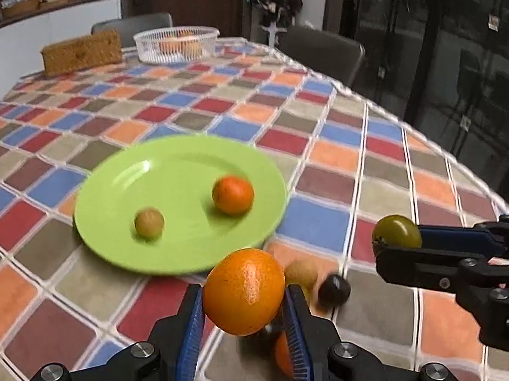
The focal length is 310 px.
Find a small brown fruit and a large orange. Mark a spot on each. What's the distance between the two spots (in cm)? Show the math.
Small brown fruit: at (147, 221), depth ~ 26.2 cm
Large orange: at (242, 291), depth ~ 10.7 cm
Offset across the image ~ 8.6 cm
Depth offset = 26.2 - 10.7 = 15.5 cm
Total distance = sqrt(offset across the image**2 + depth offset**2) = sqrt(8.6**2 + 15.5**2) = 17.7 cm
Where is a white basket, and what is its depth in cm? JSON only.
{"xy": [178, 43], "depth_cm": 75.3}
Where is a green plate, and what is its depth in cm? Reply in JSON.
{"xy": [170, 174], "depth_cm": 35.2}
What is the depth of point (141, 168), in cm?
35.4
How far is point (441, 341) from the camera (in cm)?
20.5
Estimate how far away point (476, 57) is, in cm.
93.1
